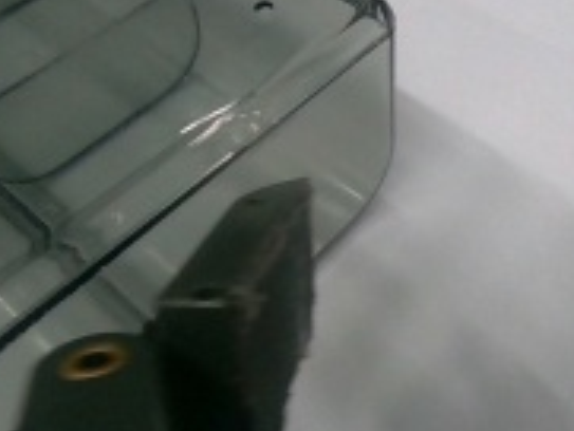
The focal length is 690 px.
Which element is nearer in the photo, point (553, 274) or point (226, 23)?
point (553, 274)

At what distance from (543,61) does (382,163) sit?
0.200 ft

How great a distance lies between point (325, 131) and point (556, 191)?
59 mm

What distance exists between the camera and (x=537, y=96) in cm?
16.2

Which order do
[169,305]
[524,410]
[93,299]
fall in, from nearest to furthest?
[169,305] → [524,410] → [93,299]

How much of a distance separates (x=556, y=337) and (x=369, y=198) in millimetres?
48

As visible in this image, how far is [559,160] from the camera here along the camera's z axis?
0.150 metres

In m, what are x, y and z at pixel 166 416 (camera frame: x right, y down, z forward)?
(-0.011, 0.018, 0.067)

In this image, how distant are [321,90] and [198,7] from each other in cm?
6.4

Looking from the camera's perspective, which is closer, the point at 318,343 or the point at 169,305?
the point at 169,305

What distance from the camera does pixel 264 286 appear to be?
0.076 m

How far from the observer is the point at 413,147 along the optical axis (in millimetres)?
158

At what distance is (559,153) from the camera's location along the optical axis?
151mm

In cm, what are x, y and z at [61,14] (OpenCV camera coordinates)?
(-5.9, -5.5, 20.0)

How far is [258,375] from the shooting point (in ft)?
0.242

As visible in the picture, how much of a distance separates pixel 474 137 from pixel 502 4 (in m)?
0.051

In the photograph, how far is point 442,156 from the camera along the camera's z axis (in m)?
0.155

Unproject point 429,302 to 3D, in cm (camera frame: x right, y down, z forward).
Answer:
(2.8, 1.7, 13.4)

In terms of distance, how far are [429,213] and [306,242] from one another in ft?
0.202

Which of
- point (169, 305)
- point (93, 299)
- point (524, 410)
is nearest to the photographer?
point (169, 305)

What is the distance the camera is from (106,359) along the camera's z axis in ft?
0.235

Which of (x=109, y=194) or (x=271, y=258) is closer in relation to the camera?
(x=271, y=258)

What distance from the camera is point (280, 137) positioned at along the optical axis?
0.370 feet
